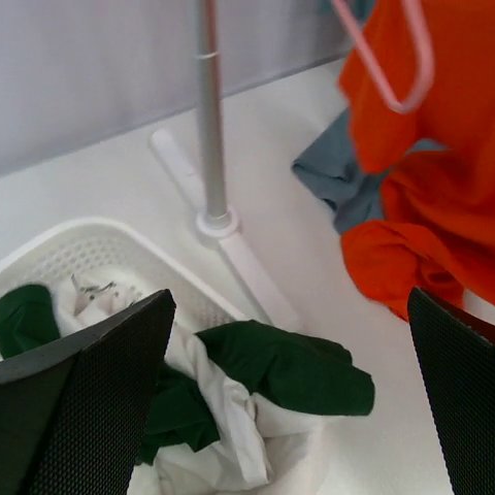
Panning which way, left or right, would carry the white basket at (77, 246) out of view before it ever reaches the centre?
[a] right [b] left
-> a
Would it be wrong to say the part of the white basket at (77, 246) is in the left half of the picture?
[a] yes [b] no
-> b
